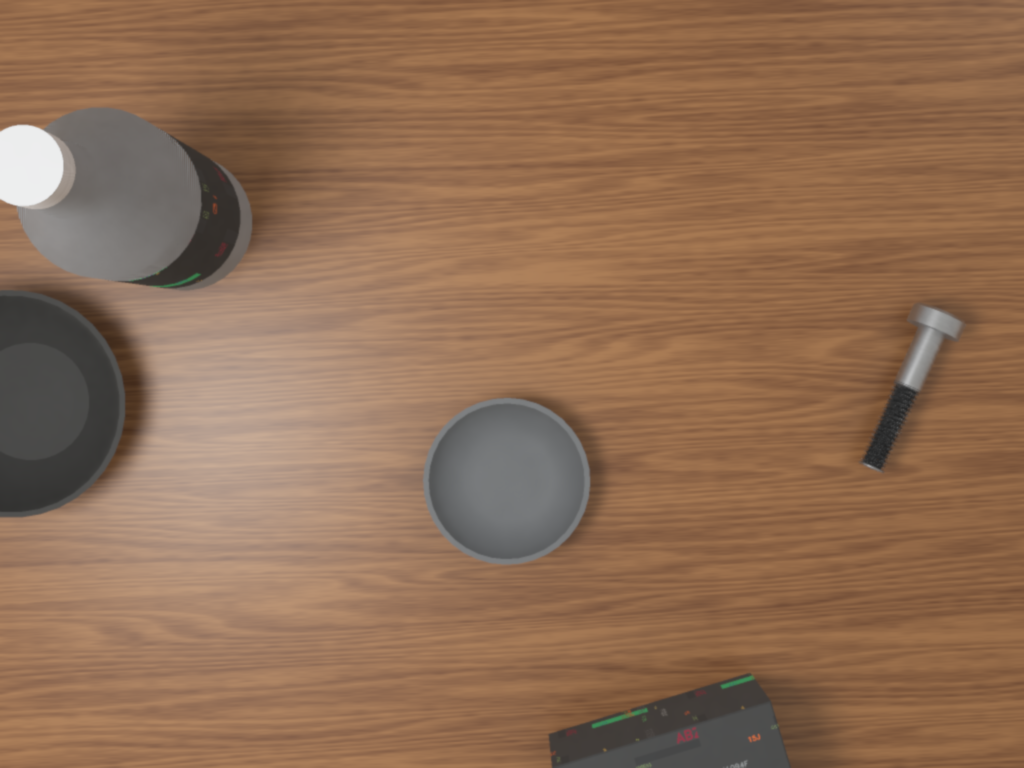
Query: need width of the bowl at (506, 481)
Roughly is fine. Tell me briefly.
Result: The bowl at (506, 481) is approximately 4 in in width.
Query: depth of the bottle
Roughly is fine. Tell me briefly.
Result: Measured from the camera, the bottle is 27 in away.
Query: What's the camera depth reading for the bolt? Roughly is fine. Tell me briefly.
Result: The bolt sits 35 in from the camera.
